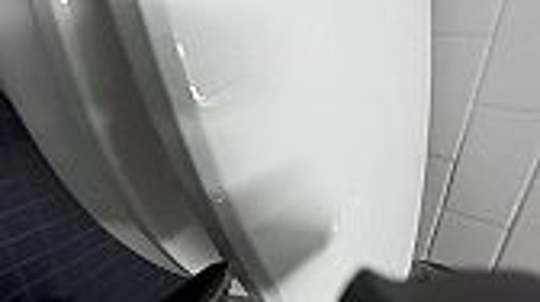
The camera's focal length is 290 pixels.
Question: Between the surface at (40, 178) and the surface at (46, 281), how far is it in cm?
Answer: It comes to 21cm.

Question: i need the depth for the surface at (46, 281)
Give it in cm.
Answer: That's 56cm.

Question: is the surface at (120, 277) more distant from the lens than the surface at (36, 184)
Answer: Yes

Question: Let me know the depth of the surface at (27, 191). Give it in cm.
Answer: About 50cm from the camera.

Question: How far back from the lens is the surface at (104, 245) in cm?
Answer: The surface at (104, 245) sits about 64cm away.

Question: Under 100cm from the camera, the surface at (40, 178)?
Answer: Yes

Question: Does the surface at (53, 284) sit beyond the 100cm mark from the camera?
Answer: No

